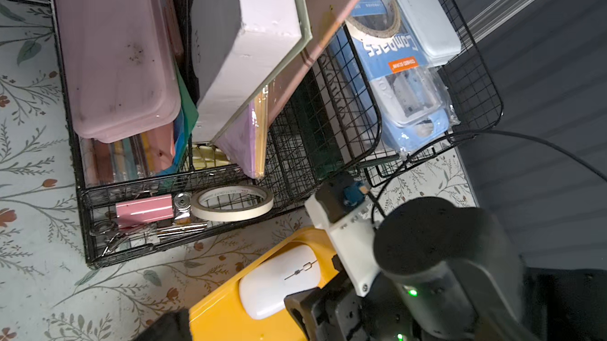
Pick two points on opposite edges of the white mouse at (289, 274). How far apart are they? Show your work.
Physical size ≈ 10.2 cm
Opposite edges: (243, 305), (315, 257)
Apparent size = √((315 − 243)² + (305 − 257)²) = 87 px
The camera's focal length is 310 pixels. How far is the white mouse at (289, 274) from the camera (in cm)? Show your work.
Distance = focal length × physical size ÷ apparent size = 310 × 10.2 ÷ 87 = 36.3 cm
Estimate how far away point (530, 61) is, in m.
0.647
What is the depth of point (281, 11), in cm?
18.6
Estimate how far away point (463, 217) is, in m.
0.154
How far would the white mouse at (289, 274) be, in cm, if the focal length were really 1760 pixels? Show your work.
Distance = focal length × physical size ÷ apparent size = 1760 × 10.2 ÷ 87 = 206.3 cm
